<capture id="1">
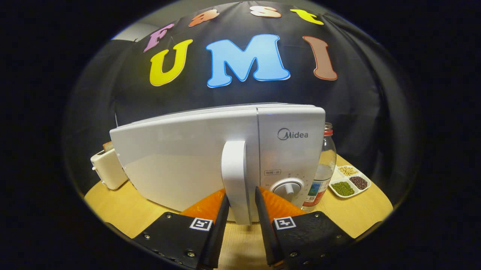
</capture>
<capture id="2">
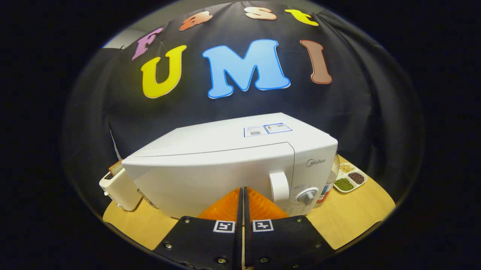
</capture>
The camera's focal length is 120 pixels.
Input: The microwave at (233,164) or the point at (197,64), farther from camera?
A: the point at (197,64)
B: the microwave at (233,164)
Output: A: the point at (197,64)
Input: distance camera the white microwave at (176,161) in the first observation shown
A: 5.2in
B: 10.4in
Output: A: 5.2in
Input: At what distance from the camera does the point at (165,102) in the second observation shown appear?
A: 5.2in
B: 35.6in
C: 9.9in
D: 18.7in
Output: D: 18.7in
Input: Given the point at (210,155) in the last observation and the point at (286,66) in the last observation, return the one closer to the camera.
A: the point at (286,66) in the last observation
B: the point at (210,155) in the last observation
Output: B: the point at (210,155) in the last observation
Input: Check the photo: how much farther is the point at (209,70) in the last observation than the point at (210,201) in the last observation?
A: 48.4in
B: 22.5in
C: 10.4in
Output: C: 10.4in
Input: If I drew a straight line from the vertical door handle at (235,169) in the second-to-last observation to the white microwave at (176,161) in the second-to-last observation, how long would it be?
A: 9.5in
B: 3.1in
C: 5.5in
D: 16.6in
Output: B: 3.1in
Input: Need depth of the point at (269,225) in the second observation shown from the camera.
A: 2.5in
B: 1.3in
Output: A: 2.5in
